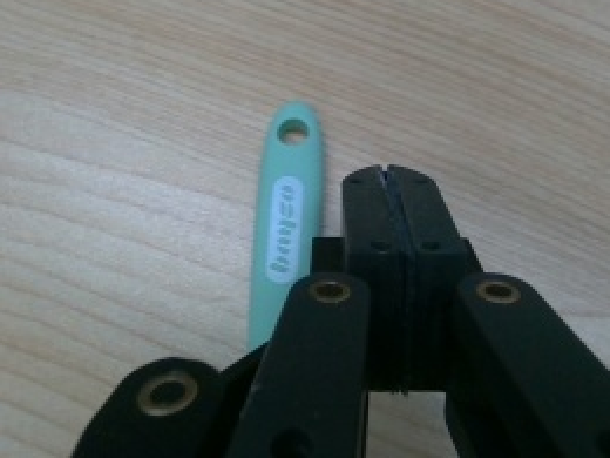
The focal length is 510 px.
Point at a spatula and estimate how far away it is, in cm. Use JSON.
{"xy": [285, 219], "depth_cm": 11.5}
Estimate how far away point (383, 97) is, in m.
0.134
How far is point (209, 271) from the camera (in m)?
0.119
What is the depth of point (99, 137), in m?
0.131
